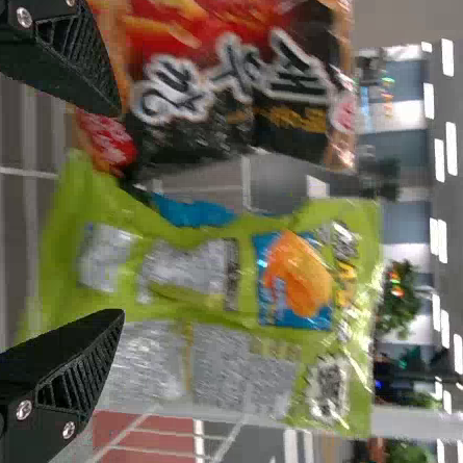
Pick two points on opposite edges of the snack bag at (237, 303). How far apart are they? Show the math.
Real span: about 22.4 cm
Endpoints: (39, 270), (373, 327)
Span in the image = sqrt((373 - 39)^2 + (327 - 270)^2) = 339 px
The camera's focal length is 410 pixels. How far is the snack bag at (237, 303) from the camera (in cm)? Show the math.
Distance = focal length * real span / span in the image = 410 * 22.4 / 339 = 27.1 cm
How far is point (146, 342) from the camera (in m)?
0.26
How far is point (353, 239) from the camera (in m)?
0.29
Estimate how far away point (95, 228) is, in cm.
25.3
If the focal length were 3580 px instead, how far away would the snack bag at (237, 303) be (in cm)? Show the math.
Distance = focal length * real span / span in the image = 3580 * 22.4 / 339 = 236.6 cm
